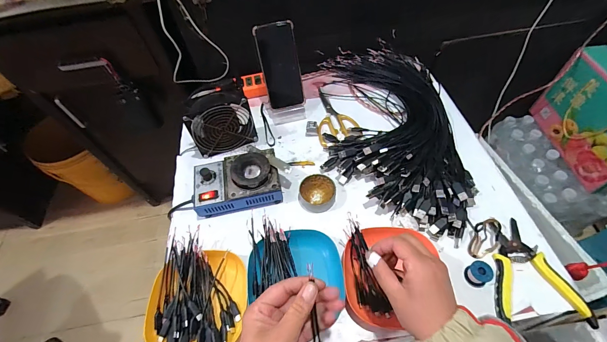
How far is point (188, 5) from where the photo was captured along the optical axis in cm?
55.0

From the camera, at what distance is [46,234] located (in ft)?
3.392

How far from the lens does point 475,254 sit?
0.447m

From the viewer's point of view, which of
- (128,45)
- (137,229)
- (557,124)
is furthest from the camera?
(137,229)

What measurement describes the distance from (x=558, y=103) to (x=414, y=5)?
53.5 centimetres

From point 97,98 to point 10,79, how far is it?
0.156 meters

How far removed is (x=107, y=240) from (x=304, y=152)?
90.0 centimetres

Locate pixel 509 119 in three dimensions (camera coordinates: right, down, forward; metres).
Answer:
(0.685, -0.170, 0.961)

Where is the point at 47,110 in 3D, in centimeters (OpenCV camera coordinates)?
(-65.8, -15.6, 74.2)

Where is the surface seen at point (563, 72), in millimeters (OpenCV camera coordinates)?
(727, -277, 809)

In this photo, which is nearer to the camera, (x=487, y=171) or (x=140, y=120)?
(x=487, y=171)

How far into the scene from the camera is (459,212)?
46.7 cm

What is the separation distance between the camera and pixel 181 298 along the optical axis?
0.417 m

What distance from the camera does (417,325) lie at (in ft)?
0.965

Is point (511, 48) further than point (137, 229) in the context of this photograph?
No

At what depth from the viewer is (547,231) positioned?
74.5 centimetres

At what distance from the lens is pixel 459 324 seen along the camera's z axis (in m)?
0.281

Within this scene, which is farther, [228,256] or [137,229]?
[137,229]

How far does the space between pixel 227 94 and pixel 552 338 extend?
2.241ft

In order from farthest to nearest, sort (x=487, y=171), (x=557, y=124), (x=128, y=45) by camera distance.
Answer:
(x=557, y=124)
(x=128, y=45)
(x=487, y=171)

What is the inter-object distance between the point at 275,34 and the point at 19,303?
116.2 centimetres

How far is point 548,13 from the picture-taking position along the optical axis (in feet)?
2.132

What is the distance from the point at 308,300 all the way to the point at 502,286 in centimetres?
30.5
